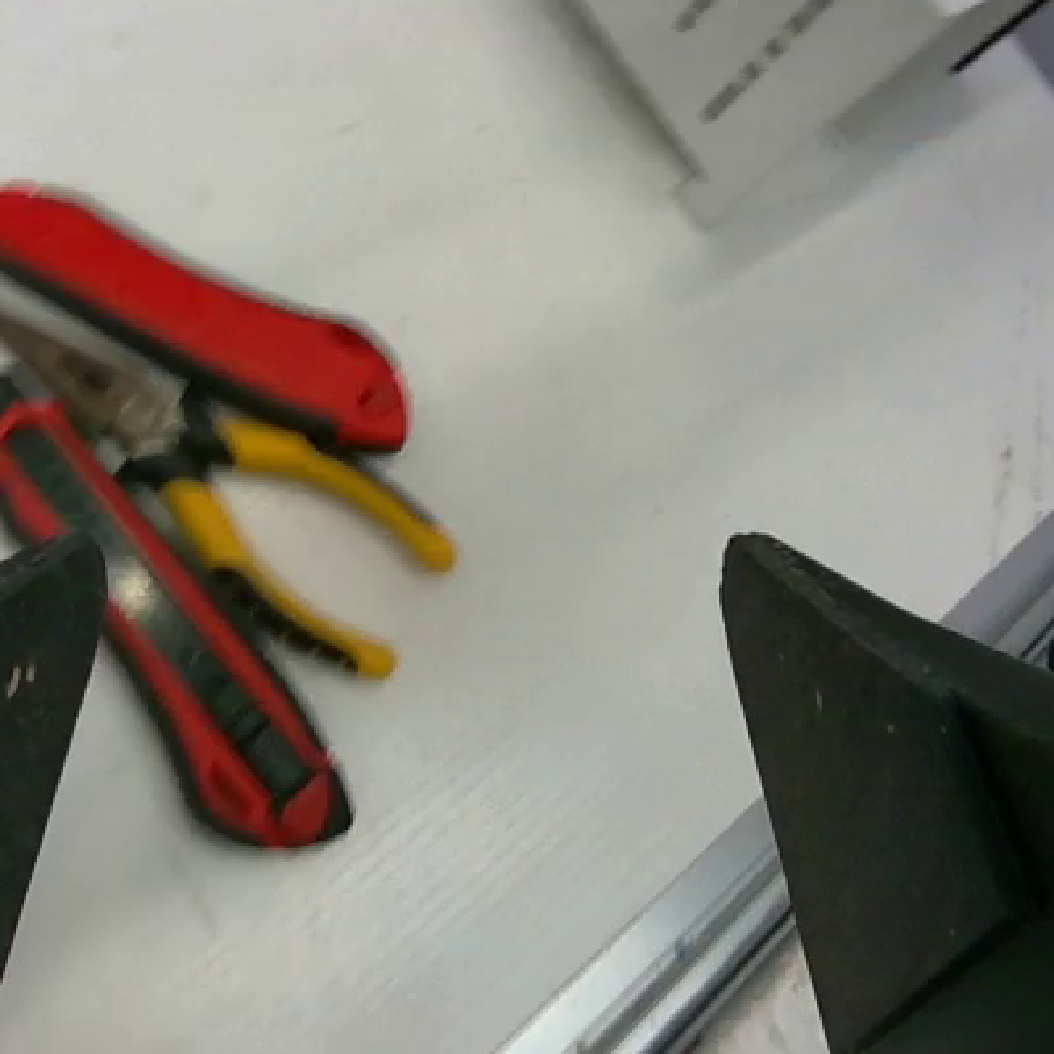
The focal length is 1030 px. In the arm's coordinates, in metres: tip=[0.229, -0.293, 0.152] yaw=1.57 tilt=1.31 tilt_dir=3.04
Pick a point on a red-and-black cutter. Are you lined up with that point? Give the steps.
Red-and-black cutter: pixel (151, 641)
Where the gripper would land if lowered vertically: (232, 702)
Offset right in the picture ≈ -0.023 m
Offset up in the picture ≈ 0.015 m
Picture right, in the arm's axes = (cos(yaw), sin(yaw)) = (cos(1.57), sin(1.57)) = (0.001, 1.000)
Picture up, in the arm's axes = (-sin(yaw), cos(yaw)) = (-1.000, 0.001)
Move = offset right × picture right + offset up × picture up = -0.023 × (0.001, 1.000) + 0.015 × (-1.000, 0.001) = (-0.015, -0.023) m
New position = tip + move = (0.229, -0.293) + (-0.015, -0.023) = (0.214, -0.316) m
Length of the move = √((-0.015)² + (-0.023)²) = 0.027 m
Lined up (within 0.02 m)? 0.027 ≥ 0.02, so no
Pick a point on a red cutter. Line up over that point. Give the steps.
Red cutter: pixel (183, 314)
Where the gripper would land if lowered vertically: (232, 702)
Offset right in the picture ≈ -0.025 m
Offset up in the picture ≈ 0.110 m
Picture right, in the arm's axes = (cos(yaw), sin(yaw)) = (cos(1.57), sin(1.57)) = (0.001, 1.000)
Picture up, in the arm's axes = (-sin(yaw), cos(yaw)) = (-1.000, 0.001)
Move = offset right × picture right + offset up × picture up = -0.025 × (0.001, 1.000) + 0.110 × (-1.000, 0.001) = (-0.110, -0.025) m
New position = tip + move = (0.229, -0.293) + (-0.110, -0.025) = (0.119, -0.318) m
Length of the move = √((-0.110)² + (-0.025)²) = 0.113 m
Lined up before the move (within 0.02 m)? 0.113 ≥ 0.02, so no
